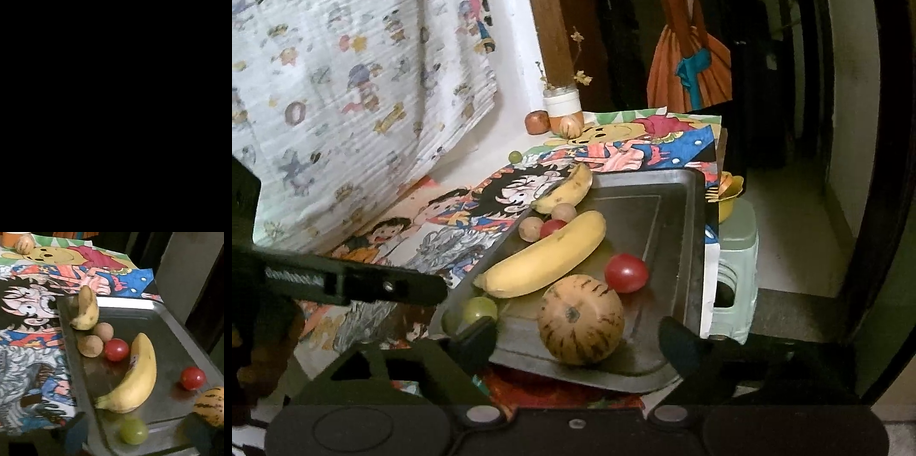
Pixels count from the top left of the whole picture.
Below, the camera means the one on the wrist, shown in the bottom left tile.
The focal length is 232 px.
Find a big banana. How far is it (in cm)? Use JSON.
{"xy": [135, 378], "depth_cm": 23.1}
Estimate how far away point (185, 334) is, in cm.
37.1
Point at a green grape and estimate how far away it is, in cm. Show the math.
Location: (134, 431)
Edge pixels: (118, 429), (148, 433)
Size in the image = √((148 − 118)² + (433 − 429)²) = 30 px
Physical size ≈ 2.7 cm
Distance from the camera = focal length × physical size / size in the image = 232 × 2.7 / 30 = 20.9 cm
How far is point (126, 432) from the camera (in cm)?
19.8
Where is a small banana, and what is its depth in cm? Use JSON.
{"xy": [85, 311], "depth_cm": 30.8}
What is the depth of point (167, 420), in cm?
24.1
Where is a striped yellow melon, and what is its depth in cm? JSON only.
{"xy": [218, 406], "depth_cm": 21.1}
